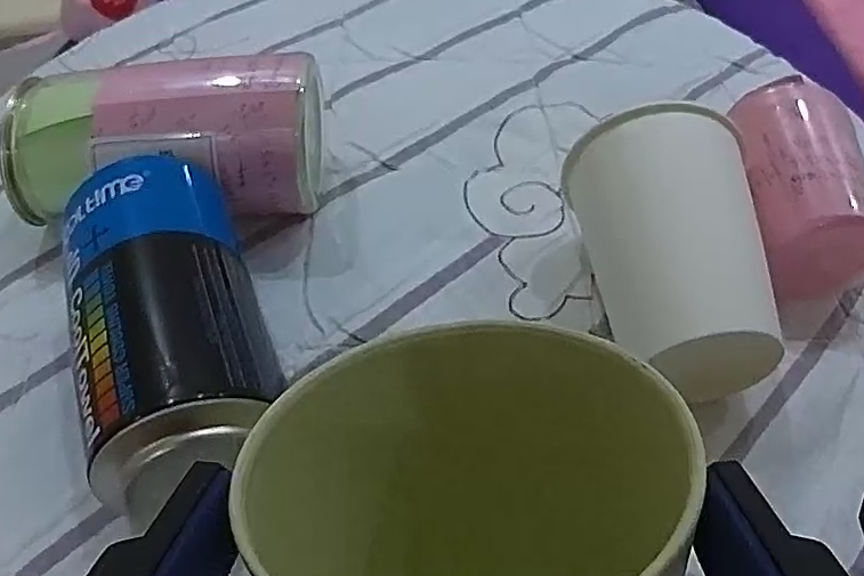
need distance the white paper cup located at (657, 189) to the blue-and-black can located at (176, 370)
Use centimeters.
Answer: 15cm
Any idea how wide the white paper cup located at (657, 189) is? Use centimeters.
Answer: 6cm
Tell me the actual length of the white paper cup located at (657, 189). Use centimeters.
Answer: 10cm
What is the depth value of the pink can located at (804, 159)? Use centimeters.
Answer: 24cm
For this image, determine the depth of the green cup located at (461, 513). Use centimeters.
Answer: 14cm
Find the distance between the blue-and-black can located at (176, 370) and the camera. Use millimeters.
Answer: 168mm
